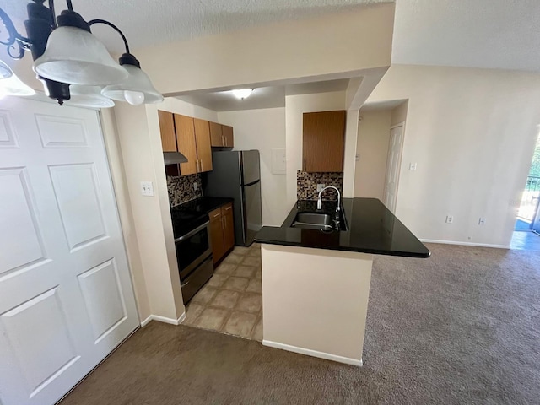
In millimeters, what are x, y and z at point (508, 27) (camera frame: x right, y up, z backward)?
(2207, 1621, -2000)

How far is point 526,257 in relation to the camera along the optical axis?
122 inches

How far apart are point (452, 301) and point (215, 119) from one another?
4.25 meters

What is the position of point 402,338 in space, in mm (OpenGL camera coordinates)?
(1129, -1165, -1847)

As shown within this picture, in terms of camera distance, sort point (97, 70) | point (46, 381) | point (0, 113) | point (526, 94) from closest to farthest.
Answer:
point (97, 70) → point (0, 113) → point (46, 381) → point (526, 94)

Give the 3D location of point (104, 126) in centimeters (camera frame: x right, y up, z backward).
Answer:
(-125, 57, -162)

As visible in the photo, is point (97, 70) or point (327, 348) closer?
point (97, 70)

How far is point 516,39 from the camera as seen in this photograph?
2.19m

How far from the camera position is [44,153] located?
132 centimetres

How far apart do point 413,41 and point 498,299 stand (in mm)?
2921

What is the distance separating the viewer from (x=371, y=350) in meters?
1.74

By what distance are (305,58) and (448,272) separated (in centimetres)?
313

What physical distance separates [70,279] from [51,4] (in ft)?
5.14

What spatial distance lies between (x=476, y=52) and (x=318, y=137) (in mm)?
2004

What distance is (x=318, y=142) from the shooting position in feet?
9.06

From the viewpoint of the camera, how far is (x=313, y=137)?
2.76 m

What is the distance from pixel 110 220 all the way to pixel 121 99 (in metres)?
1.19

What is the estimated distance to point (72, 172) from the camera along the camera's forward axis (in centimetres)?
147

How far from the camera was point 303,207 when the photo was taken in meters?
2.75

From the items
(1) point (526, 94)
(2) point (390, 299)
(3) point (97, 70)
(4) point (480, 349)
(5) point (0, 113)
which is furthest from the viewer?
(1) point (526, 94)

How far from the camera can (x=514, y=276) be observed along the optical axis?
2.68 meters

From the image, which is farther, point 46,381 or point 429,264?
point 429,264

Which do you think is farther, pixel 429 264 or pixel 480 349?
pixel 429 264
